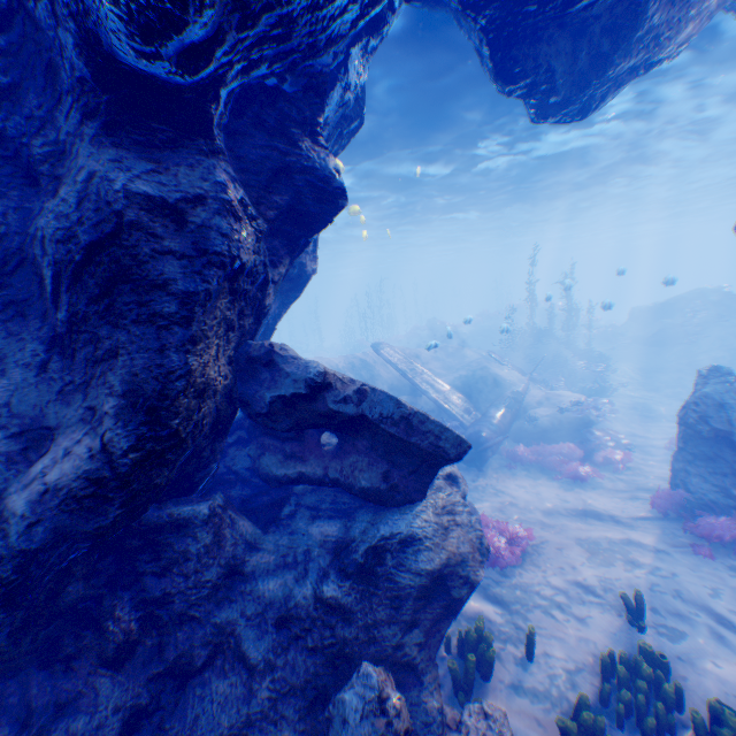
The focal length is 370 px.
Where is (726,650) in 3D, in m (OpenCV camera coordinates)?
(5.79, 4.56, 5.95)

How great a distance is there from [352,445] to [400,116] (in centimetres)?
1360

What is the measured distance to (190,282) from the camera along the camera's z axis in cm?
364

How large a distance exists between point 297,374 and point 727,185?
4359 centimetres

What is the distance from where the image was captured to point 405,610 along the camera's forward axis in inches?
183

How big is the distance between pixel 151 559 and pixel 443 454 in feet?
12.5

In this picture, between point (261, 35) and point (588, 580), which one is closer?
point (261, 35)

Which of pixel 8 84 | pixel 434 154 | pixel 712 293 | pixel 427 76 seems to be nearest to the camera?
pixel 8 84

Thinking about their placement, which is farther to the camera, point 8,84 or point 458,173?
point 458,173

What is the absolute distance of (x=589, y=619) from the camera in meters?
6.77

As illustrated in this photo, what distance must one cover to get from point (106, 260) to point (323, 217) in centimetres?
299

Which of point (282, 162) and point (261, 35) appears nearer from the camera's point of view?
point (261, 35)

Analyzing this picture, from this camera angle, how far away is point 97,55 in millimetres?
3096

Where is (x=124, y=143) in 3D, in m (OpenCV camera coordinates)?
(-2.36, -2.18, 3.57)

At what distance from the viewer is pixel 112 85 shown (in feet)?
11.0

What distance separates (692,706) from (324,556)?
18.8 ft

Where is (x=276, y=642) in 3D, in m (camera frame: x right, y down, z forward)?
(-1.07, 3.21, 4.30)

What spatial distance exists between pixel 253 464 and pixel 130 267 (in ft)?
11.3

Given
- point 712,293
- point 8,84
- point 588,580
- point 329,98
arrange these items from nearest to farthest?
point 8,84
point 329,98
point 588,580
point 712,293

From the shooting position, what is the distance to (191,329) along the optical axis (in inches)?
145

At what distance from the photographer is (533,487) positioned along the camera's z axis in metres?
12.6

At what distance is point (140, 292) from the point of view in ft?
11.7

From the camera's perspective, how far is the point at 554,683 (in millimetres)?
5691
